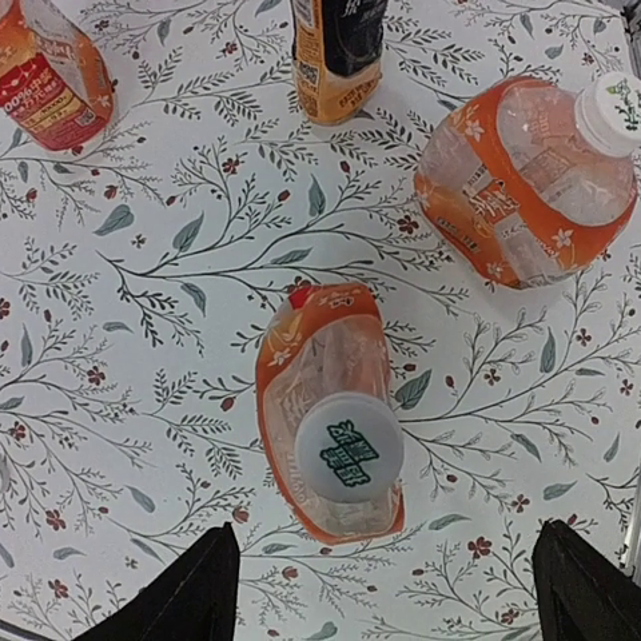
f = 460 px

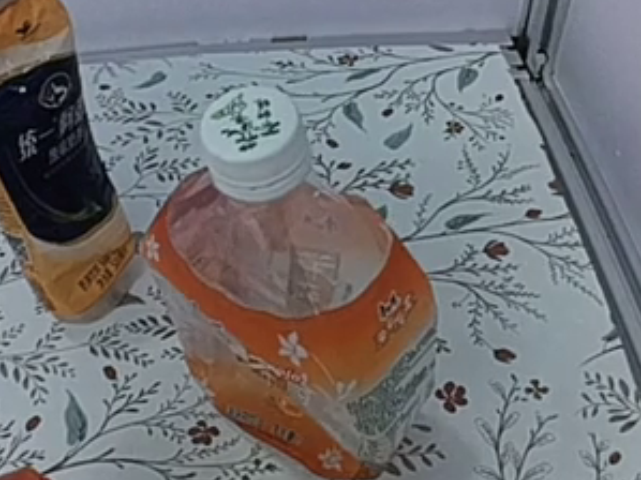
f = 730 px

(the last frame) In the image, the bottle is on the left.
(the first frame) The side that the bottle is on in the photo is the right.
